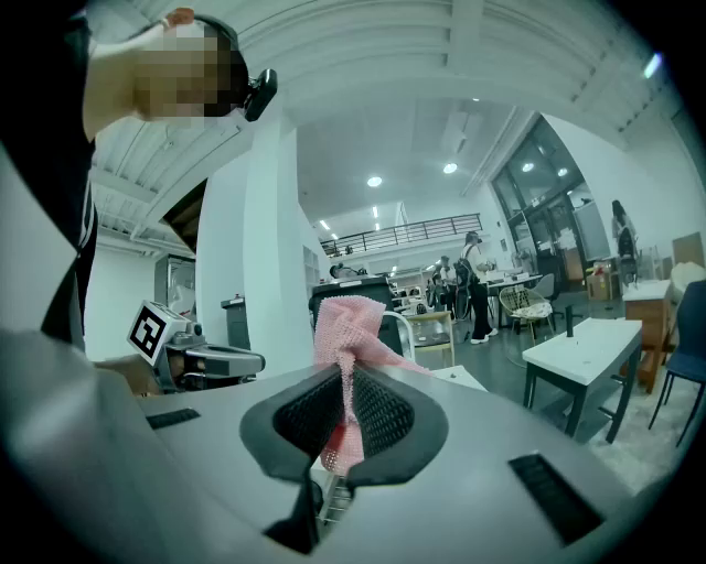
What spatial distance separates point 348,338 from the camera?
10.3 cm

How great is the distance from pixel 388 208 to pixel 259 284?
632.8 centimetres

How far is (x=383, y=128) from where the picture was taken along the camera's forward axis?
3130mm

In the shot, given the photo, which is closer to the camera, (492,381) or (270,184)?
(270,184)

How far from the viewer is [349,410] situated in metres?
0.10

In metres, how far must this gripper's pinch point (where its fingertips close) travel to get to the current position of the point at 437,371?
0.84

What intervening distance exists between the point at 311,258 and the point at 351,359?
9.453ft

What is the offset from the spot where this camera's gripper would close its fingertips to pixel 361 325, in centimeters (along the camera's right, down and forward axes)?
(1.4, -2.2, 0.1)

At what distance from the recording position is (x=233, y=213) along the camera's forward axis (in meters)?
1.18

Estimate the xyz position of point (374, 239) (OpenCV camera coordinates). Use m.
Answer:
(0.889, -1.502, 6.179)

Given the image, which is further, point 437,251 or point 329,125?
point 437,251

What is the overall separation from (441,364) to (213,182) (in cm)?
319.2

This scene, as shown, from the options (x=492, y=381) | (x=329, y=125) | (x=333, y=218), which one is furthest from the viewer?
(x=333, y=218)

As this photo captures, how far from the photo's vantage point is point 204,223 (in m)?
1.19

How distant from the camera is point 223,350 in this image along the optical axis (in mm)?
205

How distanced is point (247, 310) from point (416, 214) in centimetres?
662.1

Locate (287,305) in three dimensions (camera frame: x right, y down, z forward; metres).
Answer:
(-0.286, 0.121, 0.711)

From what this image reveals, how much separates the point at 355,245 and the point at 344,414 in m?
6.29

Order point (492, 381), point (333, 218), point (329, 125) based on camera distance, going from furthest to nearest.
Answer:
point (333, 218) > point (329, 125) > point (492, 381)

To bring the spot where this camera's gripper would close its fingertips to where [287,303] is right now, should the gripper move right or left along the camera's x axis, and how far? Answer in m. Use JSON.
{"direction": "left", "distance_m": 0.280}

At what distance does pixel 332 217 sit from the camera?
575.0cm

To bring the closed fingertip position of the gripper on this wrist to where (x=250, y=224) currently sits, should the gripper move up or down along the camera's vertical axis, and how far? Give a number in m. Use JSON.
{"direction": "up", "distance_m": 0.331}

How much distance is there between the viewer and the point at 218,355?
0.16 m

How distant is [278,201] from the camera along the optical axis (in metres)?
0.76

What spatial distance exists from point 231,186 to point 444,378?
2081mm

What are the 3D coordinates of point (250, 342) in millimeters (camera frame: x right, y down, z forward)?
(-466, 295, 676)

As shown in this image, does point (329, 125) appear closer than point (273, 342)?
No
